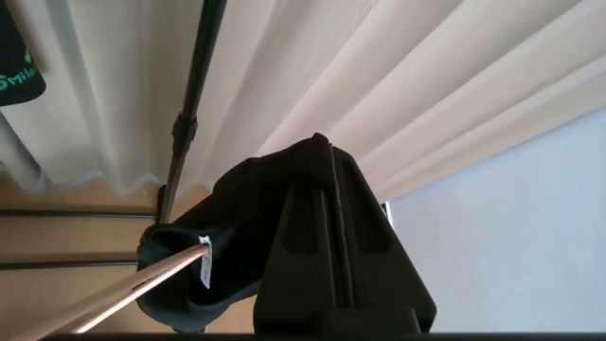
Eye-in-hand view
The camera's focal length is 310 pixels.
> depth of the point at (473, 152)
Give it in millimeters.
1052mm
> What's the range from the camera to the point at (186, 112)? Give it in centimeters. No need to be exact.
40cm
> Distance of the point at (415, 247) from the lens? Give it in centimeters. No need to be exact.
134cm
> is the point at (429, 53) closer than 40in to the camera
Yes
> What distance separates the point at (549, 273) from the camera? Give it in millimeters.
882mm
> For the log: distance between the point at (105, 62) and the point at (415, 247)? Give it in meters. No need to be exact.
1.27m
